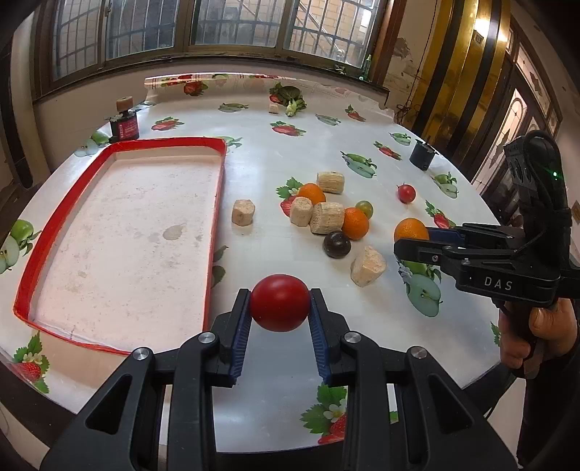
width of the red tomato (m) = 0.03
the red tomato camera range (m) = 0.10
